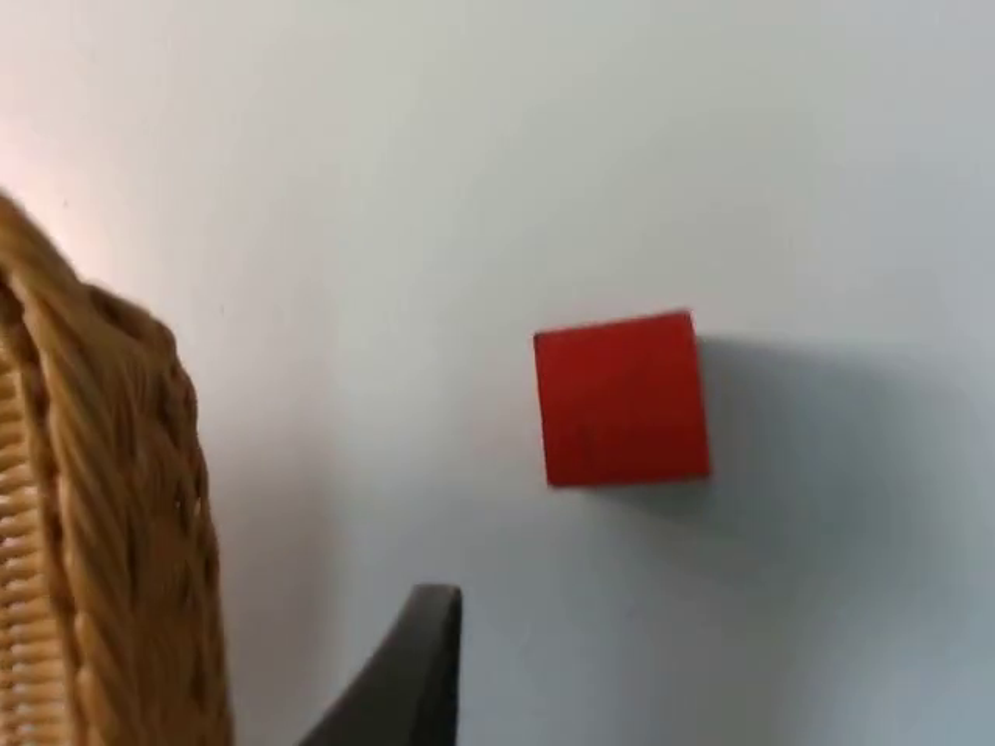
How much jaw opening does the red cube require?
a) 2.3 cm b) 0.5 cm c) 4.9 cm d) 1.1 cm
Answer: c)
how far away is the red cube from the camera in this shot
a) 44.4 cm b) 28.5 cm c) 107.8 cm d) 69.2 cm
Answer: b)
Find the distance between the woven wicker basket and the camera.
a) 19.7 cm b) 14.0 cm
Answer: a)
